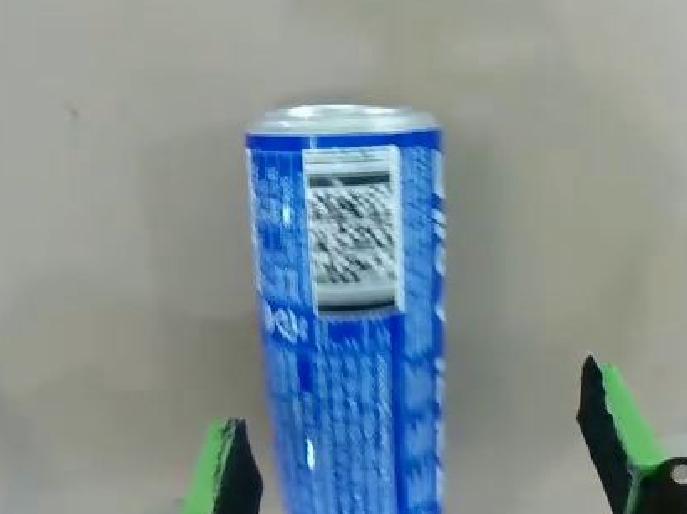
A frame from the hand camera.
[request] Depth to the spot at pixel (334, 372), please. Report lengths in centimeters. A rough figure will do.
[reply] Around 15 centimetres.
[request] Camera distance of the spot at pixel (248, 292) in centimeters? A rough figure will do.
[reply] I'd say 20 centimetres.
[request] Give me the depth of the spot at pixel (516, 461). Report lengths in centimeters. A rough figure will do.
[reply] Estimated at 21 centimetres.
[request] How far is it from the spot at pixel (516, 461) over to the spot at pixel (248, 292) in centimeters? A rough figure will do.
[reply] Around 12 centimetres, point to point.
